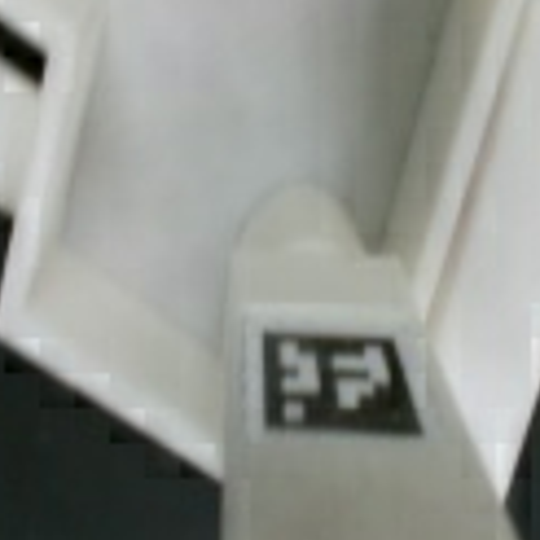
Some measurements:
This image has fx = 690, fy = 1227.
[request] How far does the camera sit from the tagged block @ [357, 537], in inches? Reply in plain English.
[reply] Along the camera's viewing axis, the tagged block @ [357, 537] is 2.8 inches out.
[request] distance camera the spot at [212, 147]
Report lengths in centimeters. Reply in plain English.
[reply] The depth of the spot at [212, 147] is 14.7 centimeters.
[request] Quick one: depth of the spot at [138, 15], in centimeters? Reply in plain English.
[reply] In this image, the depth of the spot at [138, 15] is roughly 14.2 centimeters.
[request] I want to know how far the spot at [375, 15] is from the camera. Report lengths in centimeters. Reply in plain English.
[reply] The range from the camera to the spot at [375, 15] is 14.4 centimeters.
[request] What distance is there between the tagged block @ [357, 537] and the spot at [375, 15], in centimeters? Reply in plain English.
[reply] The spot at [375, 15] lies at a distance from the tagged block @ [357, 537] of about 8.6 centimeters.
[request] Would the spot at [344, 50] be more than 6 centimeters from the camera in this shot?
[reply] yes
